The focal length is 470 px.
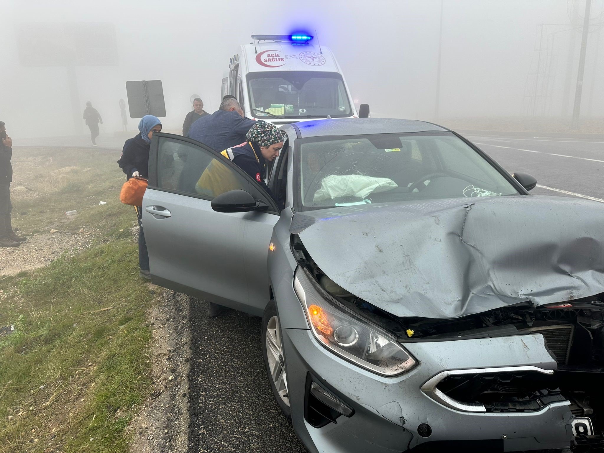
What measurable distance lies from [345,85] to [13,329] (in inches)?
265

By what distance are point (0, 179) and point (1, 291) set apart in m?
2.30

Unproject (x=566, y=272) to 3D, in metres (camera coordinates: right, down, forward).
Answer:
(1.07, 0.18, 1.91)

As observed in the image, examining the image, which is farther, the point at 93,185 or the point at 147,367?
the point at 93,185

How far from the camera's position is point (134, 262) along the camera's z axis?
5672mm

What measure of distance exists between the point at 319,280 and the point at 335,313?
22 cm

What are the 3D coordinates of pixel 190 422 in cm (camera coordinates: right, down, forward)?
(-61, 107, 259)

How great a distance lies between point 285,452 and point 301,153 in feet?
6.11

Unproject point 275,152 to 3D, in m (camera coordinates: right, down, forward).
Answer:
(-0.22, -0.61, 3.94)

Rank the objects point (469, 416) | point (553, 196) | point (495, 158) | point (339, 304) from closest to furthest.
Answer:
1. point (469, 416)
2. point (339, 304)
3. point (553, 196)
4. point (495, 158)

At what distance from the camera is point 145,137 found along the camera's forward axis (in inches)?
201

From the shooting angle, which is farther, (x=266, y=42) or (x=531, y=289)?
(x=266, y=42)

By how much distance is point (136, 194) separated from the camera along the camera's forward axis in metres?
4.39

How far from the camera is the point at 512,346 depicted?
5.50 feet

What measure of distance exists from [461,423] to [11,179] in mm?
7592

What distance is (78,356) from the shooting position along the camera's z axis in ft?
11.8

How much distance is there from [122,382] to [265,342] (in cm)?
108

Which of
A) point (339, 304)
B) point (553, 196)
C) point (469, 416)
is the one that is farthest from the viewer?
point (553, 196)

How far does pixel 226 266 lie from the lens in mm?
3170

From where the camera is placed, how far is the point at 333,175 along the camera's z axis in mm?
3115

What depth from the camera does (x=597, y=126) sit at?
23.0 meters

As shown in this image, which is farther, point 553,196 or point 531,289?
point 553,196

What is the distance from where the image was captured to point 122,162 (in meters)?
5.10
